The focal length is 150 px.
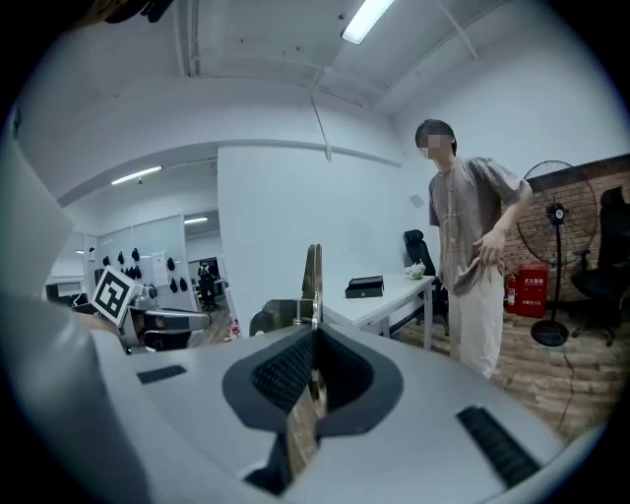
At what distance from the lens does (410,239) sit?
5.471ft

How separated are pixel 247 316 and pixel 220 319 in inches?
105.40

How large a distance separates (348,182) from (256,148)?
983mm

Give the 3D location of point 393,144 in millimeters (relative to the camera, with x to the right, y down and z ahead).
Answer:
(1170, -1652, 1849)

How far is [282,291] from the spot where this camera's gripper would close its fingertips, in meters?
1.10

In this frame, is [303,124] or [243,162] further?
[303,124]

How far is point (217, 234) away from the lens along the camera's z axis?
151.11 inches

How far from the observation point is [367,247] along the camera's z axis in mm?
1509

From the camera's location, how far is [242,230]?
41.73 inches

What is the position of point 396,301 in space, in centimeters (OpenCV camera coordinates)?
(45.3, 28.7, 77.1)

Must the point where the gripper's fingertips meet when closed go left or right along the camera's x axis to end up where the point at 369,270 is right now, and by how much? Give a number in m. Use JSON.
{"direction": "right", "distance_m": 0.553}

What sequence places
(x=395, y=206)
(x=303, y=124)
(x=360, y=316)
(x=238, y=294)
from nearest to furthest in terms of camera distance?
(x=360, y=316)
(x=238, y=294)
(x=303, y=124)
(x=395, y=206)

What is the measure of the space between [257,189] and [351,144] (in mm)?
1232

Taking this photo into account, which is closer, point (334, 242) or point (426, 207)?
point (334, 242)

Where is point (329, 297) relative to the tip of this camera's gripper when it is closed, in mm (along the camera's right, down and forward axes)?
(95, 282, 941)

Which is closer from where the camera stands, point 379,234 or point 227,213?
point 227,213

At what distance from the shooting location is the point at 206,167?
8.247ft

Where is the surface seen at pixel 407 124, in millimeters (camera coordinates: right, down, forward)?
(1426, -2018, 1714)

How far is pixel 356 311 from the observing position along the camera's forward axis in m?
0.73

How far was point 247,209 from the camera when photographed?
1084 mm

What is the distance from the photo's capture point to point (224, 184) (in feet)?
3.35

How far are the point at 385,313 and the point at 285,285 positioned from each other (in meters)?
0.75

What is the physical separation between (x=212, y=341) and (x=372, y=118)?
4.32 m

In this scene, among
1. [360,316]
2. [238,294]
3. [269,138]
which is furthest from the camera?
[269,138]

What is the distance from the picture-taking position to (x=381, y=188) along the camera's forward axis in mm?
1698

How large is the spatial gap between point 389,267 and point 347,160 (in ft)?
4.31

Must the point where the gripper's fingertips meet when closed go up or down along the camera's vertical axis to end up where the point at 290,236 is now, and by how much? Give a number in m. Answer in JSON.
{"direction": "up", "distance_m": 0.175}
